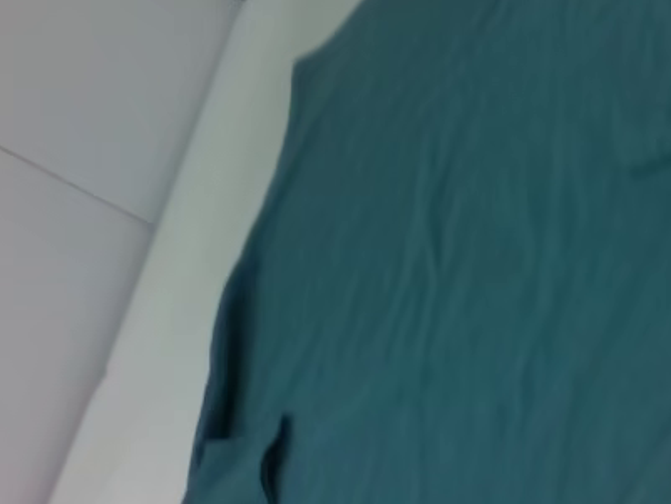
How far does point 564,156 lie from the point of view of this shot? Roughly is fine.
17 inches.
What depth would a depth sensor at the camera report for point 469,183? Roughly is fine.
20 inches.
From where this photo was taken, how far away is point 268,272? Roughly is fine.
28 inches.
